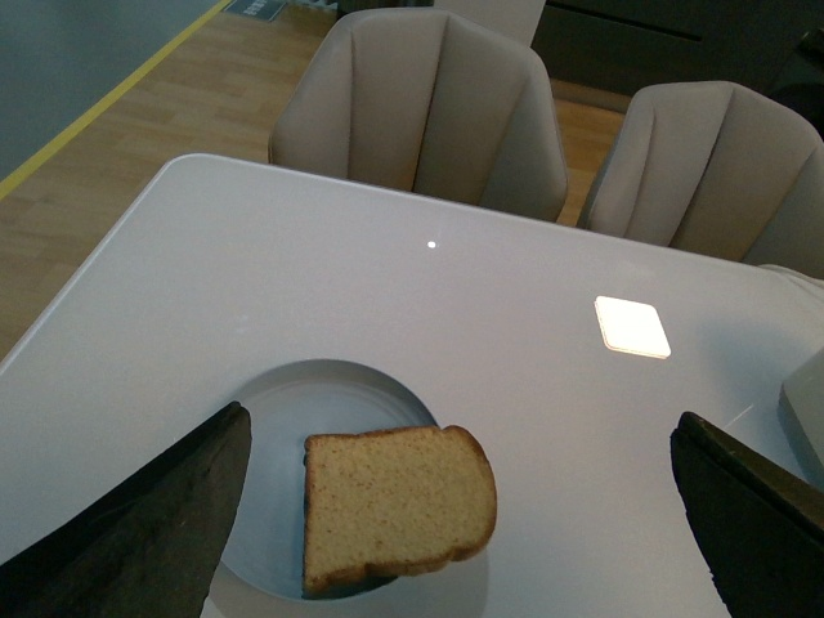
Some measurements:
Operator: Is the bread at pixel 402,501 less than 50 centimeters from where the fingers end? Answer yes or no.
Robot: yes
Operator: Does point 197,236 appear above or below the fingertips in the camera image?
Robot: above
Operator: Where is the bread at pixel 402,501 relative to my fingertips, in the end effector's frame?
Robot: left: 1.5 centimeters, then down: 23.7 centimeters, then forward: 18.0 centimeters
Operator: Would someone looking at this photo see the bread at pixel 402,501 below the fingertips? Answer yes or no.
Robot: yes
